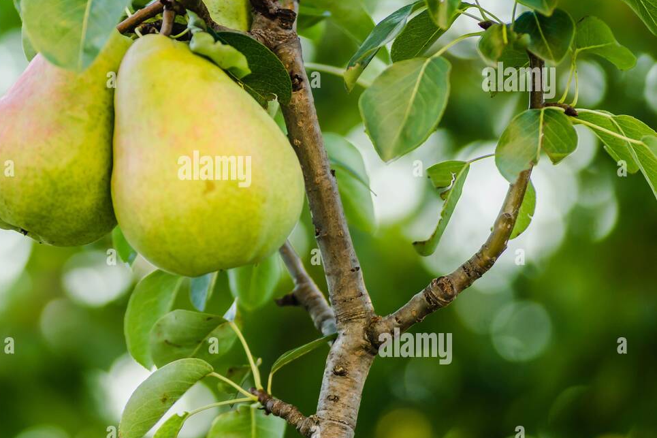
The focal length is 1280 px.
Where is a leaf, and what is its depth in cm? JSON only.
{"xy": [77, 1], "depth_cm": 50.5}
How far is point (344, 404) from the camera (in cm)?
59.4
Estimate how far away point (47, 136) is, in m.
0.55
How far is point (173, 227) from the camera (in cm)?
51.9
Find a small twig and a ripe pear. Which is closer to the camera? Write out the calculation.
Small twig: at (288, 413), depth ≈ 63.2 cm
Ripe pear: at (197, 163), depth ≈ 52.0 cm
Depths: 52.0 < 63.2
Closer to the camera: ripe pear
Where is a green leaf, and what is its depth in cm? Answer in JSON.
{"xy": [405, 105], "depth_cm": 52.2}
